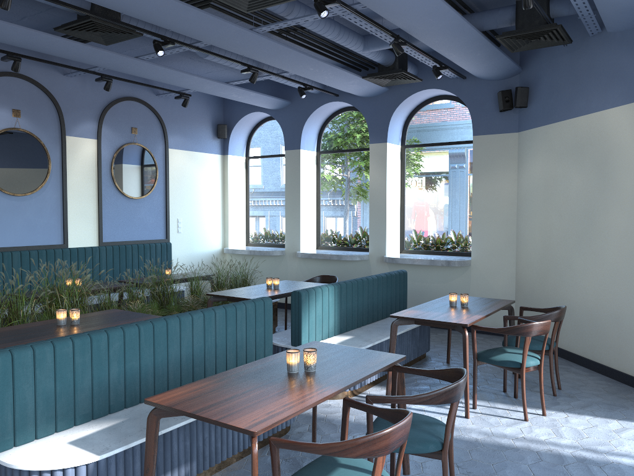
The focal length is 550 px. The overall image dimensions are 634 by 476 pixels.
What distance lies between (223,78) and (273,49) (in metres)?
3.52

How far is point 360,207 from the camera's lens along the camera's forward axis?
9.03 metres

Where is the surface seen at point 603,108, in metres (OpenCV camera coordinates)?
(2.90, -1.31, 5.56)

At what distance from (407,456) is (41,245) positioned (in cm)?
578

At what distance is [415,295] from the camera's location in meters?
8.01

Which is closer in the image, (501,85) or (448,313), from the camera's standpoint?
(448,313)

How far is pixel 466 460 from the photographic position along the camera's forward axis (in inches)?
144

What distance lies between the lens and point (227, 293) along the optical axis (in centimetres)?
602

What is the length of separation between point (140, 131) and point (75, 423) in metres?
6.20

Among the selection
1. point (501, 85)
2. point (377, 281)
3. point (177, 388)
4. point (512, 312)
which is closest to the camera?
point (177, 388)

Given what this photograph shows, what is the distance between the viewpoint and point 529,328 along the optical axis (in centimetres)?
428

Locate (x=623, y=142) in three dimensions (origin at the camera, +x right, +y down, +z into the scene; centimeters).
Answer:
(296, -92, 530)

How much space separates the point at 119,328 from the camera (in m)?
3.30

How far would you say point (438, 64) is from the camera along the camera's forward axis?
270 inches

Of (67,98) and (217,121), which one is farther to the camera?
(217,121)

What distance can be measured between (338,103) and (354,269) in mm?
2667

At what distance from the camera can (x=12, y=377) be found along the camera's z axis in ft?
9.06

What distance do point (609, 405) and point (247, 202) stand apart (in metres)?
7.14

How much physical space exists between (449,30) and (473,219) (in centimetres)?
292

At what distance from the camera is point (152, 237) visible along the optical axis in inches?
344

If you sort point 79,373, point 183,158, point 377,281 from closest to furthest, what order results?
point 79,373 → point 377,281 → point 183,158

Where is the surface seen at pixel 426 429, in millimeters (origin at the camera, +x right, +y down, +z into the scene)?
(592, 1029, 2959)

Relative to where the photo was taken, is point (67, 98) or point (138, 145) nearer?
point (67, 98)
